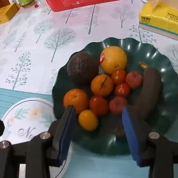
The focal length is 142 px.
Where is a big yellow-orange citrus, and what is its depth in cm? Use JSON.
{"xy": [113, 59], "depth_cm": 24.9}
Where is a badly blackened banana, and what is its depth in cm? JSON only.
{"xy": [148, 90], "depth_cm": 21.8}
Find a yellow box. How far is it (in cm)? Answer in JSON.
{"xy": [2, 18], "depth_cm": 51.7}
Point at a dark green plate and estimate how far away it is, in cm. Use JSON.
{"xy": [170, 74], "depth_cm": 23.5}
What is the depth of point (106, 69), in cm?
25.4
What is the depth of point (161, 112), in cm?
20.5
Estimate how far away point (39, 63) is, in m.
0.341
